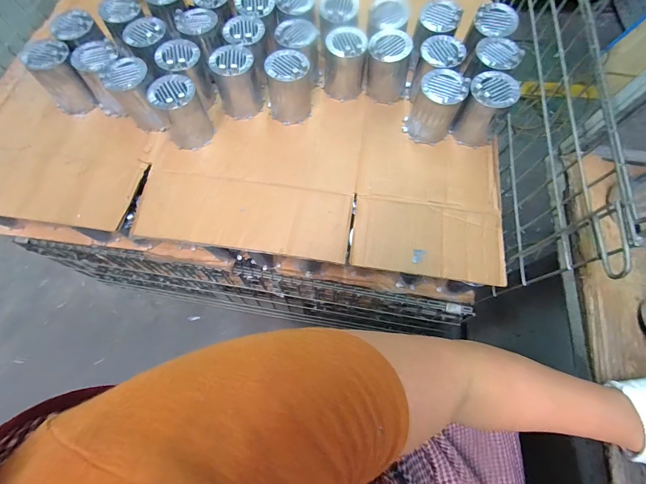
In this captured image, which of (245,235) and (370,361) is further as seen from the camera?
(245,235)

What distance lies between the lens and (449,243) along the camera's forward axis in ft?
1.926

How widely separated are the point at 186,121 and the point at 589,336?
2.420ft

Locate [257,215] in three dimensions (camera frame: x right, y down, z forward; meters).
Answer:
(-0.126, -0.051, 0.600)

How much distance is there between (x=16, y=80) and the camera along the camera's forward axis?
2.429 ft

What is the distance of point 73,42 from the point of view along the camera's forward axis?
628mm

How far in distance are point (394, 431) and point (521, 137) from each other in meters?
0.617

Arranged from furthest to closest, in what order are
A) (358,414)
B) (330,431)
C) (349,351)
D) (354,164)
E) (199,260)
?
(199,260), (354,164), (349,351), (358,414), (330,431)

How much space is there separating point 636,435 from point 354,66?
2.322ft

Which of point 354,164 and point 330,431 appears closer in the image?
point 330,431

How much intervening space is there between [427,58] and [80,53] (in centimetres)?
68.9

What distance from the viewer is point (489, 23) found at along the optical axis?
0.622 metres

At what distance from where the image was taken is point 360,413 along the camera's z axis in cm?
17.1

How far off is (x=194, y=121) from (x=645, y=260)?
768mm

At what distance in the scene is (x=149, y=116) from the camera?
64.3 centimetres

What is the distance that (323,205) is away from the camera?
616 mm

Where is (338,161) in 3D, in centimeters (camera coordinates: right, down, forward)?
(3.3, -17.1, 65.4)

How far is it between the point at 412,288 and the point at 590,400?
1.252ft

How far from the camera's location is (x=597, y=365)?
14.80 inches

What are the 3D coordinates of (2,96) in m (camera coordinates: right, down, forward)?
(-0.746, -0.340, 0.720)

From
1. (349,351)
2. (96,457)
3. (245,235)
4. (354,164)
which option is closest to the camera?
(96,457)

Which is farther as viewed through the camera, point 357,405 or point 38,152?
point 38,152

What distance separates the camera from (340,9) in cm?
64.3
